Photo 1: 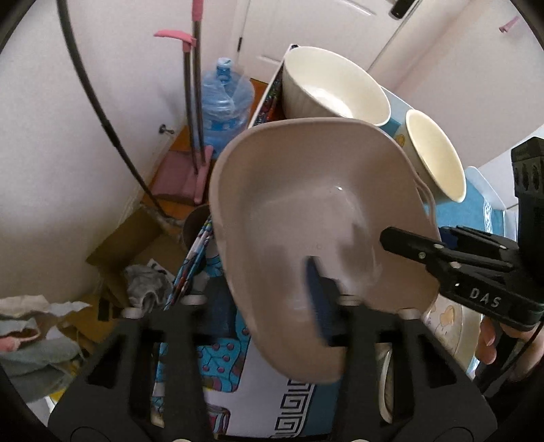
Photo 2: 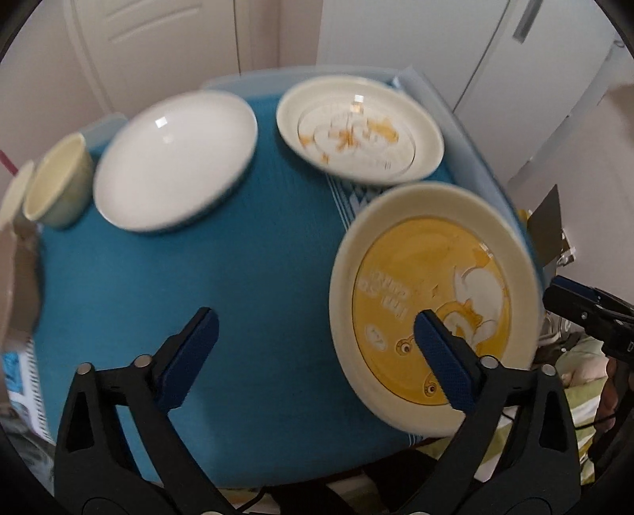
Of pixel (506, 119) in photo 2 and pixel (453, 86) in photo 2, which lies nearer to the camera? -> Pixel (453, 86) in photo 2
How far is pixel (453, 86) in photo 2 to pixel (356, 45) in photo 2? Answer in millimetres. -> Approximately 226 millimeters
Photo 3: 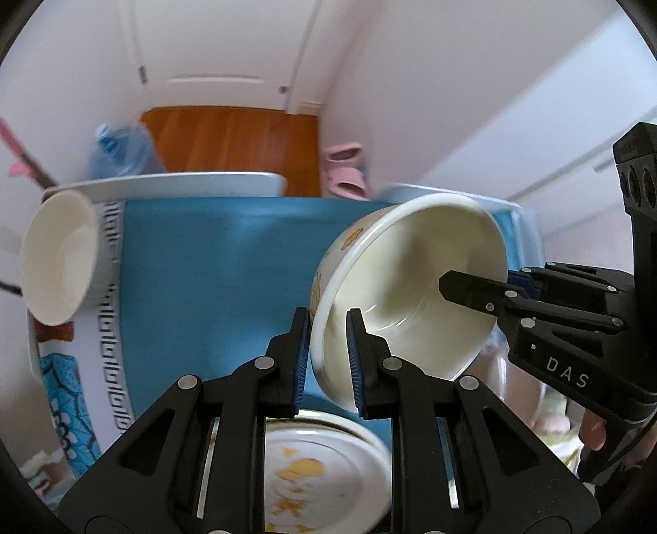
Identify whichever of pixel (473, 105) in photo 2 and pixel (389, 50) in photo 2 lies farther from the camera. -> Pixel (473, 105) in photo 2
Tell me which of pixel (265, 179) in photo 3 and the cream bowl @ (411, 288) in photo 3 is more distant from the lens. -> Pixel (265, 179) in photo 3
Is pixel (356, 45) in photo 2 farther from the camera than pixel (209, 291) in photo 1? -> Yes
